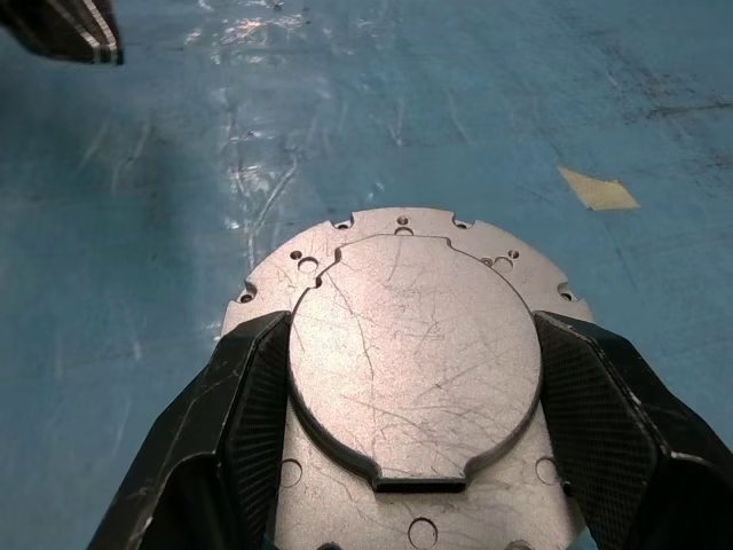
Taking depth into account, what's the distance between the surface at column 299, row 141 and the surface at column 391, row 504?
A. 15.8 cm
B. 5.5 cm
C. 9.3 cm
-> A
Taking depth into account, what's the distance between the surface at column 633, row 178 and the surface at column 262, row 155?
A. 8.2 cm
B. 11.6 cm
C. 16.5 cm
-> C
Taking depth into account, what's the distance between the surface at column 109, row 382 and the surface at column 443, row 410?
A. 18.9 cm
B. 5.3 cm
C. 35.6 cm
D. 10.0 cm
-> D
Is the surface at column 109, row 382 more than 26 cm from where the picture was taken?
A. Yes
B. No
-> B
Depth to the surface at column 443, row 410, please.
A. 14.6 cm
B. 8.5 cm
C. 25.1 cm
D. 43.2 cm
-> B
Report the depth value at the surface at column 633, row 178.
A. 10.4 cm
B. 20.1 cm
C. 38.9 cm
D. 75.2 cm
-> B
